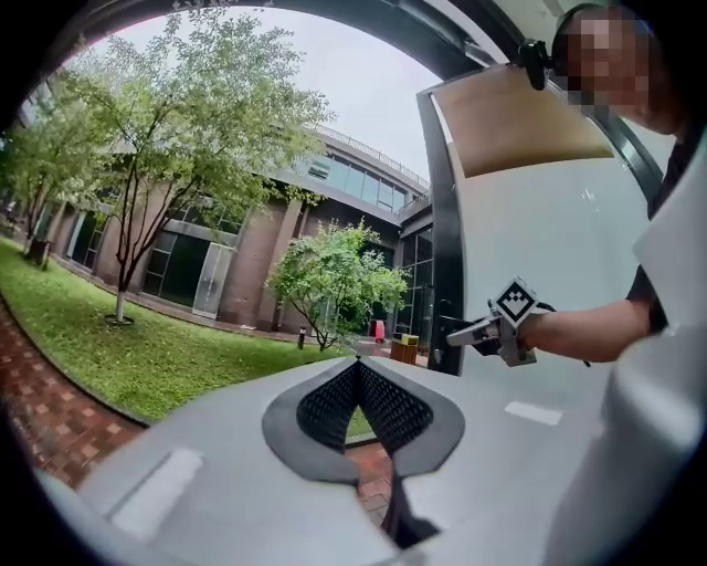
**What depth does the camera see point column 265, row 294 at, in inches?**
Point column 265, row 294 is at a depth of 213.8in.

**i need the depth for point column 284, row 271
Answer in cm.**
In this image, the depth of point column 284, row 271 is roughly 274.5cm.

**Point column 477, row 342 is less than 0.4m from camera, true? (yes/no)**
yes

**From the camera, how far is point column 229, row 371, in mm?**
Along the camera's viewing axis, point column 229, row 371 is 1841mm out.

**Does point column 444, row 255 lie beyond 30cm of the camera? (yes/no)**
yes

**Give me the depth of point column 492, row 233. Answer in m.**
The depth of point column 492, row 233 is 0.382m.

